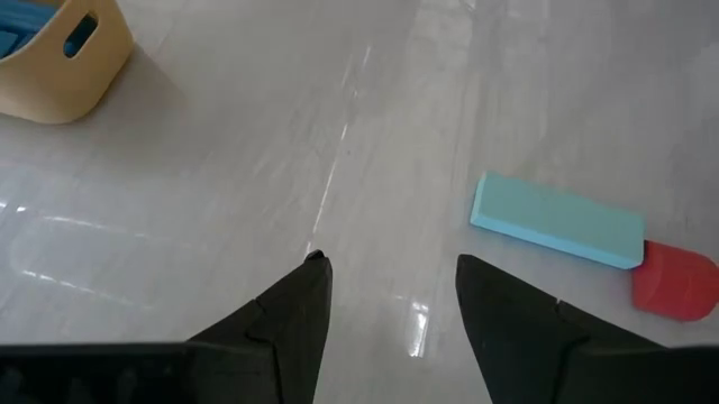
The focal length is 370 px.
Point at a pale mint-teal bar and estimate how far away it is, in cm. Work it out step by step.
Location: (522, 209)
Edge pixels: (475, 195), (642, 245)
Span in the image = √((642 − 475)² + (245 − 195)²) = 174 px
Actual span ≈ 9.2 cm
Distance = focal length × actual span / span in the image = 370 × 9.2 / 174 = 19.6 cm
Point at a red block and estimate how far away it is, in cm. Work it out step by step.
Location: (675, 278)
Edge pixels: (667, 315), (685, 250)
Span in the image = √((685 − 667)² + (315 − 250)²) = 67 px
Actual span ≈ 3.6 cm
Distance = focal length × actual span / span in the image = 370 × 3.6 / 67 = 19.9 cm
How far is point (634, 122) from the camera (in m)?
0.242
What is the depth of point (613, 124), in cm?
24.2
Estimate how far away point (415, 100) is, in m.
0.244
